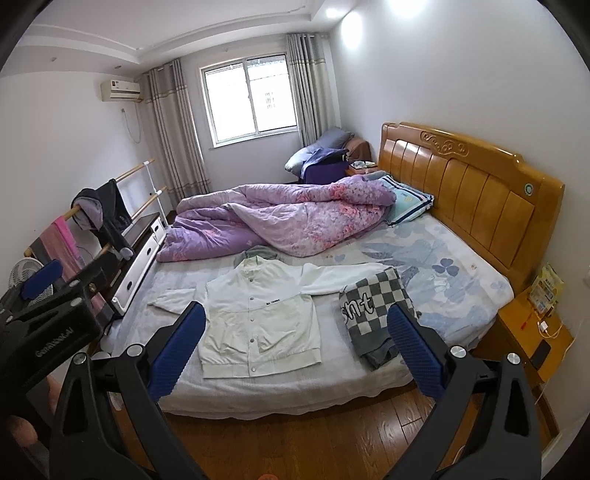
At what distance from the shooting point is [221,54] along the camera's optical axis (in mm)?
2501

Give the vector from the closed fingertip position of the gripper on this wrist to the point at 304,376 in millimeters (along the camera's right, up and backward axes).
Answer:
(39, -435, -556)

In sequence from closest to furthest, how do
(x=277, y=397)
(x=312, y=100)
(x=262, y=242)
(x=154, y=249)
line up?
1. (x=277, y=397)
2. (x=262, y=242)
3. (x=154, y=249)
4. (x=312, y=100)

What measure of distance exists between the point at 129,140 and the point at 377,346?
12.005 ft

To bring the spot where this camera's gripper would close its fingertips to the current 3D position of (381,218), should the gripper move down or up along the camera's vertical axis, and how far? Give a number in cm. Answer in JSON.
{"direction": "up", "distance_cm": 18.6}

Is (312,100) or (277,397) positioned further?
(312,100)

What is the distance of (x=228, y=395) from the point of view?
0.64 metres

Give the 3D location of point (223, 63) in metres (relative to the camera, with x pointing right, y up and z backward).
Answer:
(-1.114, 2.829, -2.636)

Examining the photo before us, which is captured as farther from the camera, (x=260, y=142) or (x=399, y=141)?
(x=260, y=142)

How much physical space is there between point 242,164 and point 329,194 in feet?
8.12

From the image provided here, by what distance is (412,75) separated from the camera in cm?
125.5

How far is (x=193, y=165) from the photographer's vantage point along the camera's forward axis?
10.690 ft

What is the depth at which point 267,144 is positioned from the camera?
11.046 feet

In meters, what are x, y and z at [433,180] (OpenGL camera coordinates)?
(0.970, 0.420, -1.310)

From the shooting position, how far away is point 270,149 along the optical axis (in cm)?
340.6

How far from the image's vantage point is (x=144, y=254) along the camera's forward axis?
2.10 metres

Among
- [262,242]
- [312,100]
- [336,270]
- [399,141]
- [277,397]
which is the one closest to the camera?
[277,397]

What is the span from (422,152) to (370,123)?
120.4 centimetres

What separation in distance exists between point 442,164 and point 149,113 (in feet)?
12.94

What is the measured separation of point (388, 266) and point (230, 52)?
3.72 meters

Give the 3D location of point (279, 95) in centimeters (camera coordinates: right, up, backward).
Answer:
(-22.4, 234.3, -308.4)

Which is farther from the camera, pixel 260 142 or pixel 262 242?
pixel 260 142

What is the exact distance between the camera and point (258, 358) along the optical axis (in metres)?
0.75

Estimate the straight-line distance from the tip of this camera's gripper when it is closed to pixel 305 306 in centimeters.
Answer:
85.9

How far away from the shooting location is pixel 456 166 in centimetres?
106.6

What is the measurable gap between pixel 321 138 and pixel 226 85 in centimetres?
179.9

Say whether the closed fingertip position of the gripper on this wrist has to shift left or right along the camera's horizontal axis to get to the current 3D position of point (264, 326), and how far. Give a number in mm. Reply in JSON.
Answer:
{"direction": "left", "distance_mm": 119}
